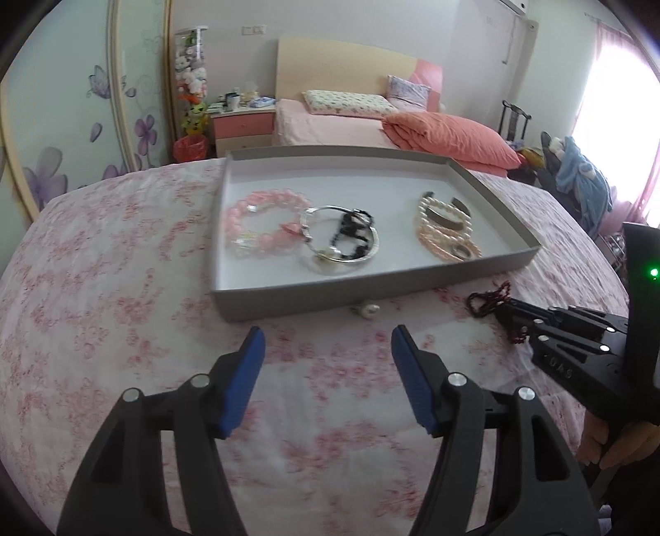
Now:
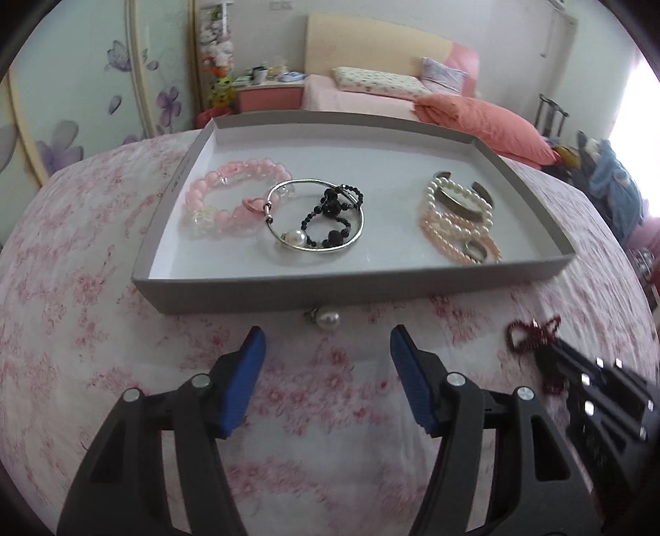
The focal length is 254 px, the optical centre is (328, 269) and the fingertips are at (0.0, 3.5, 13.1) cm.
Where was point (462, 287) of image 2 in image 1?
[456, 279]
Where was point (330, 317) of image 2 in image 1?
[371, 308]
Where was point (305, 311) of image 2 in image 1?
[349, 306]
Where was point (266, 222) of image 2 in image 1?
[305, 242]
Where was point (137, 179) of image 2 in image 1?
[158, 206]
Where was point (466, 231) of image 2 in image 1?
[453, 239]
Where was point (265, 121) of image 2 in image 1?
[272, 154]
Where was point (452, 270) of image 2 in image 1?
[447, 266]
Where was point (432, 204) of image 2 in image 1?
[424, 220]
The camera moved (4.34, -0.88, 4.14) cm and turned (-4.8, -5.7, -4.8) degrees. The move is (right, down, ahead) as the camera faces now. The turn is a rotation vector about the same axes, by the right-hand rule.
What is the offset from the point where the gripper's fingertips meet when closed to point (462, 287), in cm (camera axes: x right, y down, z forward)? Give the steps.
In image 1: (456, 279)
Lens distortion: too large to triangulate
Estimated depth ≈ 14.0 cm
Right of the camera ≈ 8.2 cm
Down from the camera ≈ 1.2 cm
Offset = (right, down, depth) - fingertips = (8.2, 1.2, 14.0) - (0.0, 3.5, 13.1) = (8.2, -2.3, 0.9) cm
Between the fingers? no
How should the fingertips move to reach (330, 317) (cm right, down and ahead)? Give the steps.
In image 1: (371, 308)
Lens distortion: small
Without the rotation = (371, 308) rotated by (4.8, 5.7, 4.8) degrees = (394, 292)
Parallax in x = 394 - 330 = 64 px
Pixels from centre = 394 - 328 = 66 px
Depth = (focal length · move right - pixels from centre · move ahead) / parallax = (254 · 4.34 - 66 · 4.14) / 64 = (1102.36 - 273.24) / 64 = 829.12 / 64 = 13.0 cm
Right of the camera = (x - centre x) · depth / focal length = (330 - 328) · 13.0 / 254 = 0.1 cm
Down from the camera = (y - centre y) · depth / focal length = (317 - 269) · 13.0 / 254 = 2.5 cm
Offset = (right, down, depth) - fingertips = (0.1, 2.5, 13.0) - (0.0, 3.5, 13.1) = (0.1, -1.0, -0.1) cm
Between the fingers? yes
